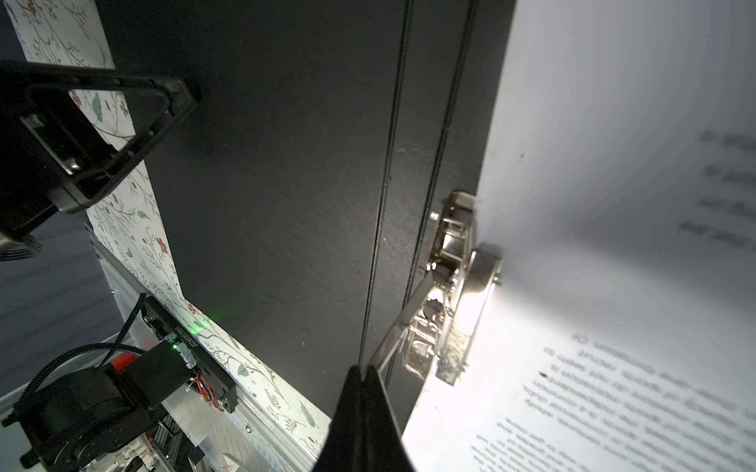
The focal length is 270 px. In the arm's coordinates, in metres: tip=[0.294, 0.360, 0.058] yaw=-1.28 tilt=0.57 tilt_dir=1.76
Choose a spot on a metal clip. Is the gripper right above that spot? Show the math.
Metal clip: at (450, 294)
Where the gripper would land: (410, 310)
Offset right in the image ≈ 0.018 m
Offset up in the image ≈ 0.017 m
Image right, in the arm's axes = (cos(yaw), sin(yaw)) = (cos(-1.28), sin(-1.28)) = (0.287, -0.958)
Image up, in the arm's axes = (-sin(yaw), cos(yaw)) = (0.958, 0.287)
Move = offset right * image right + offset up * image up = 0.018 * (0.287, -0.958) + 0.017 * (0.958, 0.287) = (0.021, -0.012) m
Target = tip + move = (0.294, 0.360) + (0.021, -0.012) = (0.315, 0.348) m
Length of the move = sqrt(0.021^2 + (-0.012)^2) = 0.024 m
Lined up (within 0.02 m)? 0.024 >= 0.02, so no
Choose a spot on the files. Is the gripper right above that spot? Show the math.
Files: at (613, 204)
Where the gripper would land: (410, 310)
Offset right in the image ≈ 0.058 m
Offset up in the image ≈ 0.060 m
Image right, in the arm's axes = (cos(yaw), sin(yaw)) = (cos(-1.28), sin(-1.28)) = (0.287, -0.958)
Image up, in the arm's axes = (-sin(yaw), cos(yaw)) = (0.958, 0.287)
Move = offset right * image right + offset up * image up = 0.058 * (0.287, -0.958) + 0.060 * (0.958, 0.287) = (0.074, -0.038) m
Target = tip + move = (0.294, 0.360) + (0.074, -0.038) = (0.368, 0.322) m
Length of the move = sqrt(0.074^2 + (-0.038)^2) = 0.083 m
Lined up (within 0.02 m)? 0.083 >= 0.02, so no
